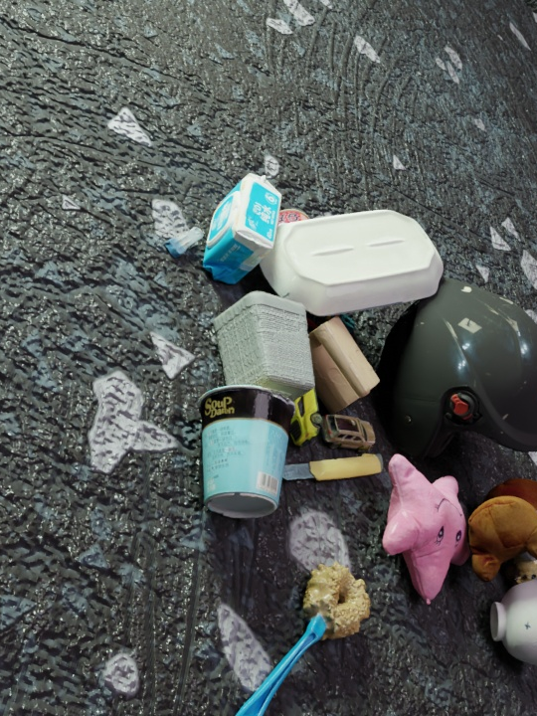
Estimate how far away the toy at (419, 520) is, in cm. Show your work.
Opposite edges: (438, 478), (428, 604)
True span ~ 16.1 cm
Apparent span = sqrt((438 - 428)**2 + (604 - 478)**2) = 126 px
Focal length ~ 910 px
Distance from the camera = focal length * true span / apparent span = 910 * 16.1 / 126 = 116.3 cm
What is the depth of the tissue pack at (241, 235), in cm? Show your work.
Opposite edges: (259, 175), (228, 284)
True span ~ 14.7 cm
Apparent span = sqrt((259 - 228)**2 + (284 - 175)**2) = 113 px
Distance from the camera = focal length * true span / apparent span = 910 * 14.7 / 113 = 118.4 cm
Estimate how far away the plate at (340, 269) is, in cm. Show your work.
Opposite edges: (265, 278), (436, 248)
True span ~ 23.2 cm
Apparent span = sqrt((436 - 265)**2 + (278 - 248)**2) = 174 px
Distance from the camera = focal length * true span / apparent span = 910 * 23.2 / 174 = 121.3 cm
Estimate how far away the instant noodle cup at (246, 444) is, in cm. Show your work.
Opposite edges: (246, 385), (246, 518)
True span ~ 14.5 cm
Apparent span = 518 - 385 = 133 px
Distance from the camera = focal length * true span / apparent span = 910 * 14.5 / 133 = 99.2 cm
